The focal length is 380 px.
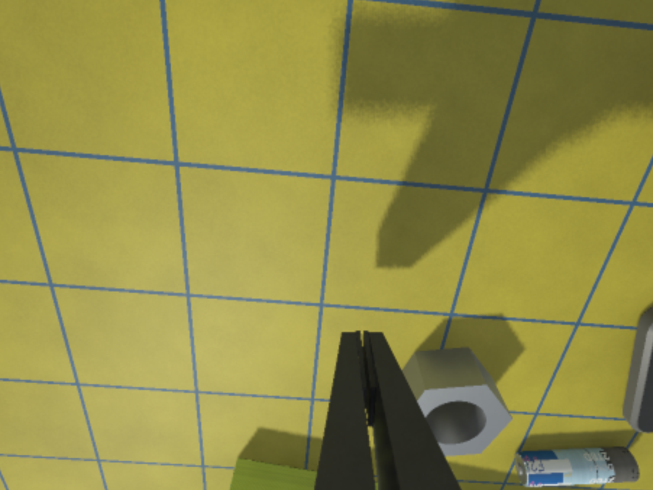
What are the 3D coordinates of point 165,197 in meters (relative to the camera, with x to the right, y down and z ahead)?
(-0.055, -0.016, 0.130)

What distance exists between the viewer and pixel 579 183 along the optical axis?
126mm

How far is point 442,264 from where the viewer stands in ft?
0.463

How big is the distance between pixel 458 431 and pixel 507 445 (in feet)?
0.154

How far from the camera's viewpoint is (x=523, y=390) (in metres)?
0.169

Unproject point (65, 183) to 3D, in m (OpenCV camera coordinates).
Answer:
(-0.087, -0.021, 0.129)

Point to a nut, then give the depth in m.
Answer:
[456,383], 0.142 m

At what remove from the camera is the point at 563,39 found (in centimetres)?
10.7

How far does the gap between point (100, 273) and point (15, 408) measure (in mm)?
91

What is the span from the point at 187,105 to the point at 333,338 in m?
0.101

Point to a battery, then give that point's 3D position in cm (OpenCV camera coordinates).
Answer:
(576,466), at (11.4, 10.0, 17.5)

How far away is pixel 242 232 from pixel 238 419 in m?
0.096

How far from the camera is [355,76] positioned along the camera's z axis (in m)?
0.113

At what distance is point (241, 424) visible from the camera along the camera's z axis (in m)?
0.180

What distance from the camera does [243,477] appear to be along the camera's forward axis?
18.3 centimetres

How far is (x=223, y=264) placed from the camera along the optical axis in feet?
0.466
